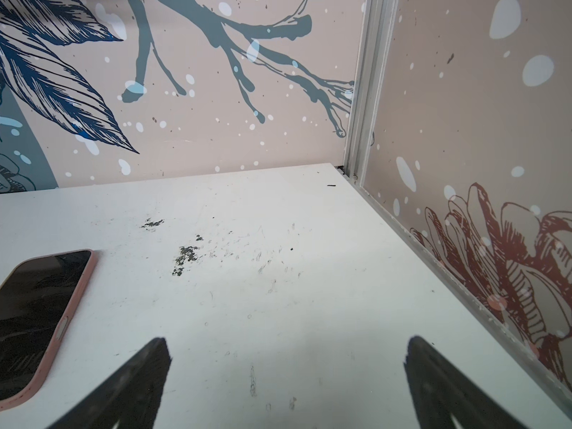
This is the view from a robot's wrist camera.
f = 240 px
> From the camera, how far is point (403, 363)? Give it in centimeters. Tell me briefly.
Estimated at 20.2 centimeters.
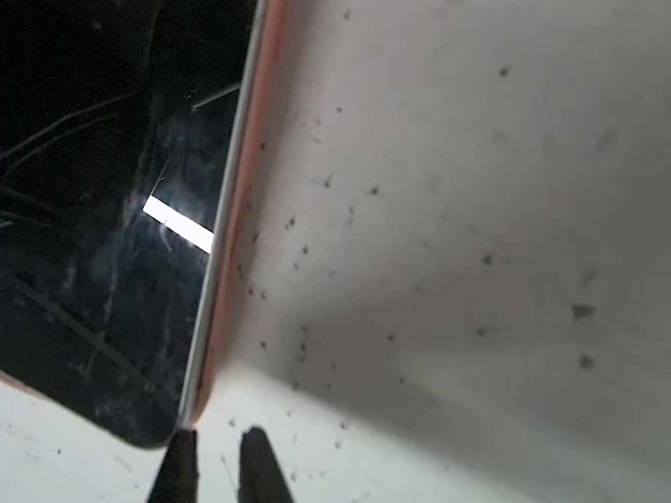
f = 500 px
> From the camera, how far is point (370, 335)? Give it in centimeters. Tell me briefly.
Estimated at 11.3 centimeters.
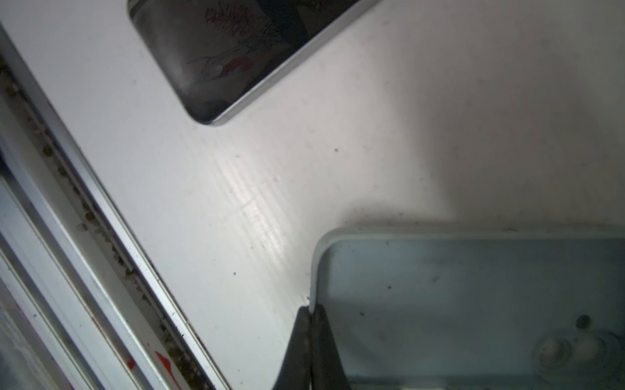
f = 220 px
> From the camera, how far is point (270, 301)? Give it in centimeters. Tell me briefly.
Estimated at 12.1 centimeters.
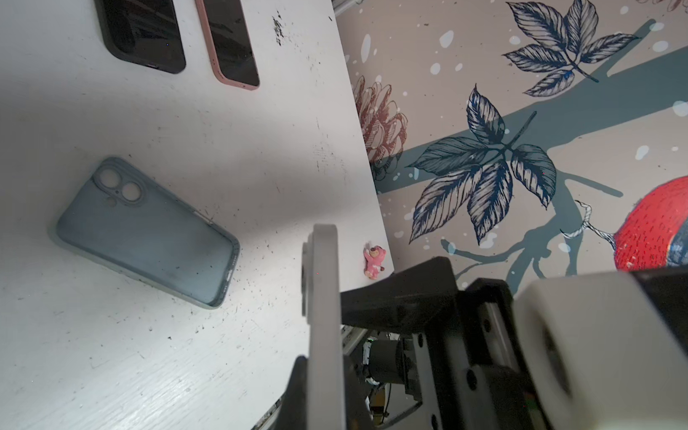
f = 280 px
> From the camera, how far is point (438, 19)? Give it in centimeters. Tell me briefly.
Estimated at 66.6 centimeters.
